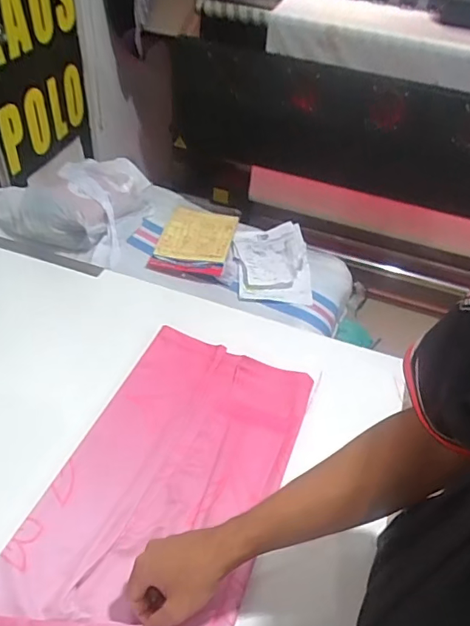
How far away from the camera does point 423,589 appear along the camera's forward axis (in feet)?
0.944

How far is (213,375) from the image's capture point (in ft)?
2.484

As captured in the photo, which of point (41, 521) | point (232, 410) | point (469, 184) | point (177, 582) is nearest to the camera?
point (177, 582)

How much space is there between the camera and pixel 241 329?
2.683 feet

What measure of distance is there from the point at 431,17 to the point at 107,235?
1.342m

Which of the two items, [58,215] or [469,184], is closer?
[58,215]

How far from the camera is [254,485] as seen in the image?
626 millimetres

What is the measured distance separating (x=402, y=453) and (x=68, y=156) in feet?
6.707

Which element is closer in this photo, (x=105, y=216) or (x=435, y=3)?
(x=105, y=216)

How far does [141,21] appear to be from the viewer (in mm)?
2160

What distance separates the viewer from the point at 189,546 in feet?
1.481

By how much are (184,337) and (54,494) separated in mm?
323

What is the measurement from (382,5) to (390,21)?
0.073 m

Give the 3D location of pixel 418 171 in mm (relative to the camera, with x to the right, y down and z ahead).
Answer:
(599, -453, 1635)

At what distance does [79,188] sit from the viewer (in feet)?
3.554

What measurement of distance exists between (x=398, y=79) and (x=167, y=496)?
1564mm

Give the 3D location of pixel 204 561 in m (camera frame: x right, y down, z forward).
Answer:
(-0.028, 0.235, 0.428)

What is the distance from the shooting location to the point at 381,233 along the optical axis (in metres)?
2.072

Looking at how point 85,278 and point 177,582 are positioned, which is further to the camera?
point 85,278

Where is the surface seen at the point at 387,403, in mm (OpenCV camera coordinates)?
(246, 149, 769)

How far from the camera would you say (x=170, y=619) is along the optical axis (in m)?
0.437

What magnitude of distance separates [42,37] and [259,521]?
81.03 inches

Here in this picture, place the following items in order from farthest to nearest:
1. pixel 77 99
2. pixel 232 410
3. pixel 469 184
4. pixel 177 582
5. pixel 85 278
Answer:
pixel 77 99
pixel 469 184
pixel 85 278
pixel 232 410
pixel 177 582
